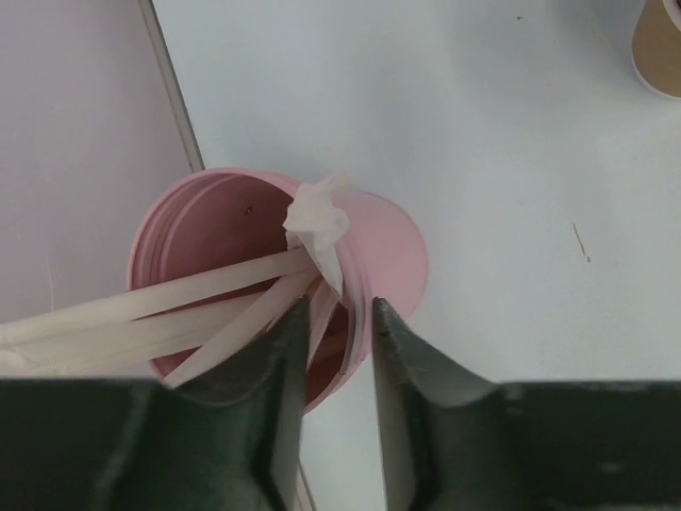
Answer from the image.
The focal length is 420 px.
Q: What's the z-distance of point (111, 73) from the camera? Measure in mm. Number only.
A: 347
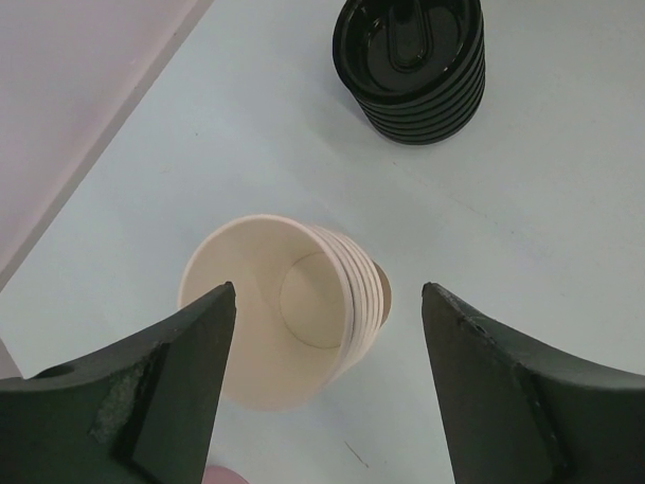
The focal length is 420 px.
Q: What's the z-distance of point (435, 70) from the camera? Measure in mm. Number only.
A: 240
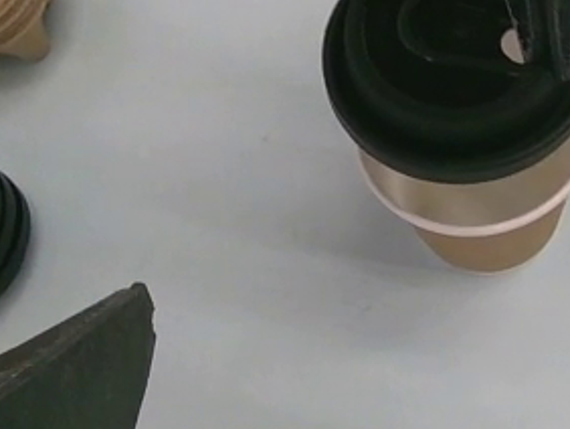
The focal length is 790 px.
Q: What's the z-distance of point (180, 203) from the camera? Measure in mm. Number only.
A: 409
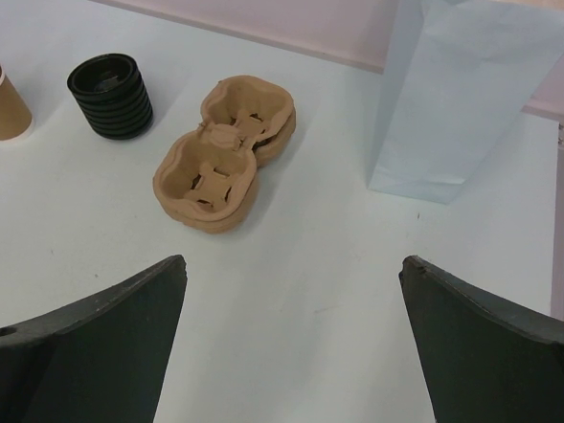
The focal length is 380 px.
Q: What's the z-distance of point (419, 81) from the camera? Measure in mm. Number only.
A: 329
